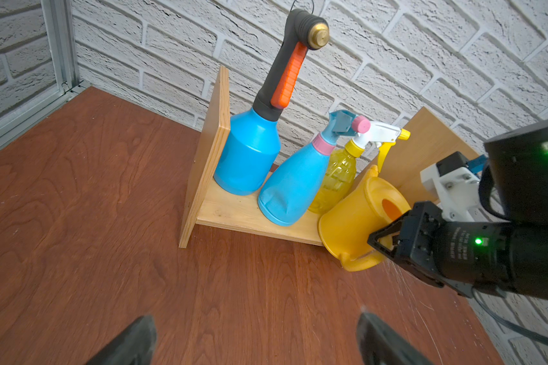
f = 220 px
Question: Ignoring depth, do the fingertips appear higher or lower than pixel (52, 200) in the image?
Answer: lower

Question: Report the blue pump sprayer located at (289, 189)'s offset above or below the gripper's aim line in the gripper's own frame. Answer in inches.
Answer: 1.9 in down

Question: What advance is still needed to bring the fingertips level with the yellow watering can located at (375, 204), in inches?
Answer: 8.7 in

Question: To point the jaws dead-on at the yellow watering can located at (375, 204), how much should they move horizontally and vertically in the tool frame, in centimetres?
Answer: 17.4 cm right / 6.3 cm down

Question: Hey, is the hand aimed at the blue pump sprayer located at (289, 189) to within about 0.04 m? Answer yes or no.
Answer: no

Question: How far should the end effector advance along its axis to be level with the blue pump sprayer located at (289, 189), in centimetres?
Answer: 23.9 cm

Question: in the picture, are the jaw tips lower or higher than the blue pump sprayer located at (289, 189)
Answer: lower

